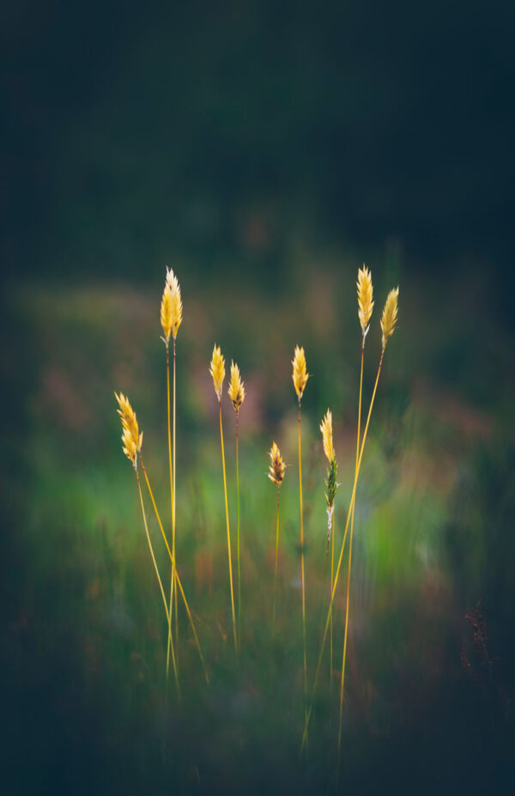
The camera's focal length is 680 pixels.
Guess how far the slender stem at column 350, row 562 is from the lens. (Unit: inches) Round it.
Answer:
Looks like 16 inches.
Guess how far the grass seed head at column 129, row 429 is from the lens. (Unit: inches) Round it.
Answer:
Looks like 15 inches.
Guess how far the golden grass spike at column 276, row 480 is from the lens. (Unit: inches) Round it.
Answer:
Looks like 15 inches.
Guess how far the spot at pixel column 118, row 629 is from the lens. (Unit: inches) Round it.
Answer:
Looks like 17 inches.
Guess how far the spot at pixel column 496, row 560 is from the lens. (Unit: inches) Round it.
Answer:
Looks like 18 inches.
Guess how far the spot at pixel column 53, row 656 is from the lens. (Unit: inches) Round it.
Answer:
Looks like 17 inches.
